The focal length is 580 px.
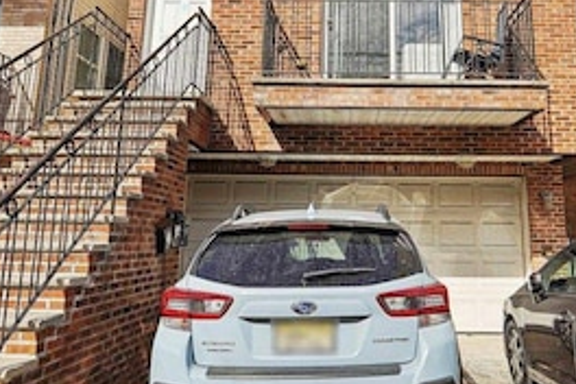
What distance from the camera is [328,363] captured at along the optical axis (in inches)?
129

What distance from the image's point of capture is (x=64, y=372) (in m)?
4.23

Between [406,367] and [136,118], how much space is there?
4.93 metres

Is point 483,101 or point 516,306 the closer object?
point 516,306

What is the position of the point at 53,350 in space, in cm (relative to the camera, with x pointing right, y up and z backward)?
(-143, -95, -406)

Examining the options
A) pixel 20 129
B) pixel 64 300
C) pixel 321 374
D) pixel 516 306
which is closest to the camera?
pixel 321 374

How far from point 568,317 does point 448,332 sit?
1.28 metres

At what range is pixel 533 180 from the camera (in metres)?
8.00

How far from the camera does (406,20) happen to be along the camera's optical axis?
25.7 feet

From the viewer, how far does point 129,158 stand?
585 centimetres

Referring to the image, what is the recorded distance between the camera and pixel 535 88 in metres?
6.57

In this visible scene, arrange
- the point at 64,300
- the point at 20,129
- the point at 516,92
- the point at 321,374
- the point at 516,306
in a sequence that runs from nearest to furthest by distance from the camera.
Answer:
1. the point at 321,374
2. the point at 64,300
3. the point at 516,306
4. the point at 516,92
5. the point at 20,129

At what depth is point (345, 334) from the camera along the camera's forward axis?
330cm

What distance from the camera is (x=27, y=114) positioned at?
9.80 meters

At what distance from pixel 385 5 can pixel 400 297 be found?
219 inches

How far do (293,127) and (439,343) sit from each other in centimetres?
501

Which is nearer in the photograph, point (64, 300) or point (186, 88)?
point (64, 300)

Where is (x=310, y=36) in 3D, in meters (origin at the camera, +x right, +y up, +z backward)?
(0.36, 2.24, -8.06)

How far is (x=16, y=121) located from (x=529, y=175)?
7949mm

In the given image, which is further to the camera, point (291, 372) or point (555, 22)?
point (555, 22)

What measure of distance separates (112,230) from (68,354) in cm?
97

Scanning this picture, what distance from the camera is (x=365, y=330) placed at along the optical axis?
3.29 metres

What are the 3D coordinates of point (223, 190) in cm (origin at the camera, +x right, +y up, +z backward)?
(-87, 7, -875)
